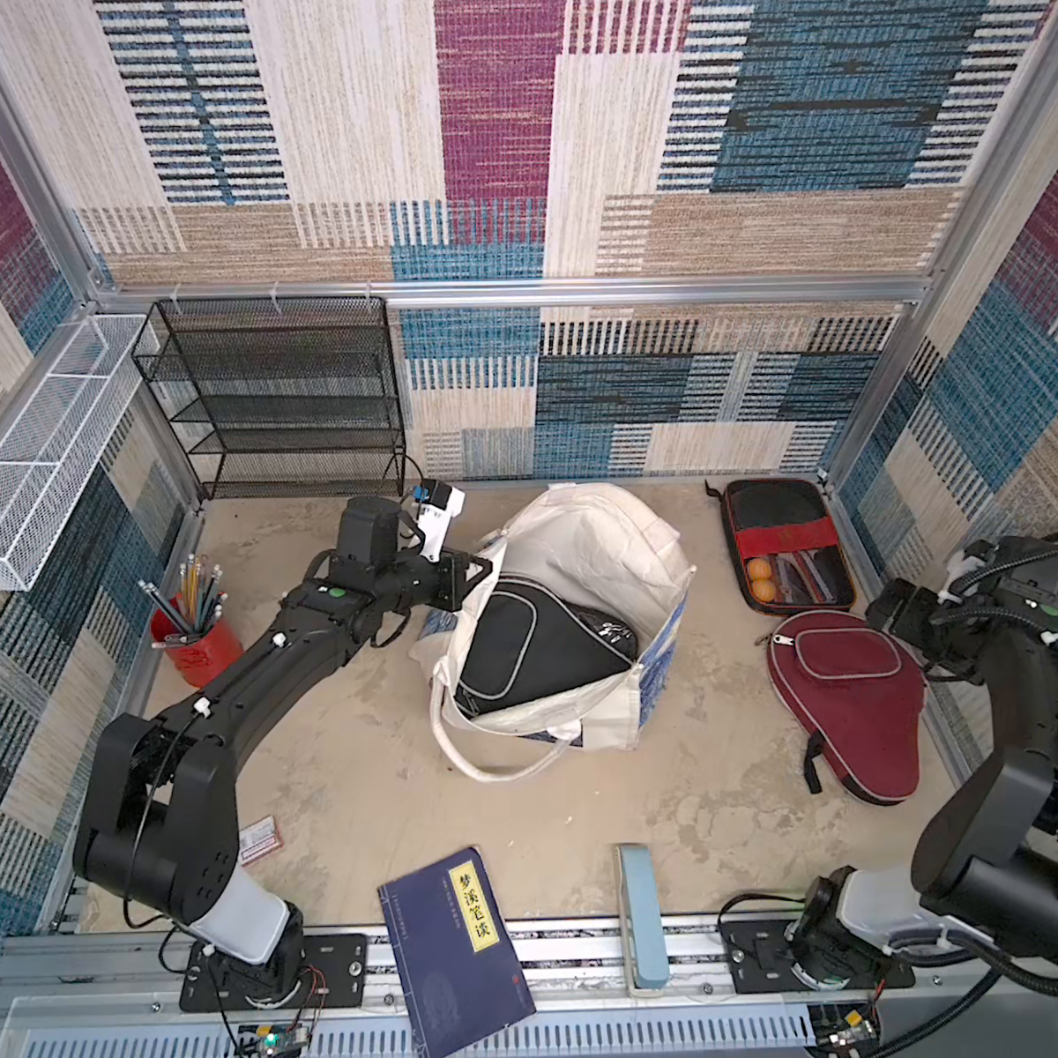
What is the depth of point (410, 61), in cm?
74.5
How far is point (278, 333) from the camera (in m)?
1.027
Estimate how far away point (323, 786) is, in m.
0.883
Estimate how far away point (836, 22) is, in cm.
72.9
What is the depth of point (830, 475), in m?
1.243
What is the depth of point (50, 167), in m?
0.828
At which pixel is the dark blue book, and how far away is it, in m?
(460, 971), 0.741 m
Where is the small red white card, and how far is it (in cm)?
(268, 839), 83.5 cm
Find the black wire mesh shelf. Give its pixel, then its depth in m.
(257, 398), 1.113 m
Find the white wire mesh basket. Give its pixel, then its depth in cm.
(7, 528), 72.0 cm
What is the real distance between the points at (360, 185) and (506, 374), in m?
0.356
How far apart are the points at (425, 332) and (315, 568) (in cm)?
49.7
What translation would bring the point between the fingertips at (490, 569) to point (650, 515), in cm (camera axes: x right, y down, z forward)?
20.4, -6.8, 0.7
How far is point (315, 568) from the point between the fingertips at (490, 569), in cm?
23.9
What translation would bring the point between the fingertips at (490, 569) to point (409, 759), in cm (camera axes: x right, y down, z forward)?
-11.0, 26.2, 6.6
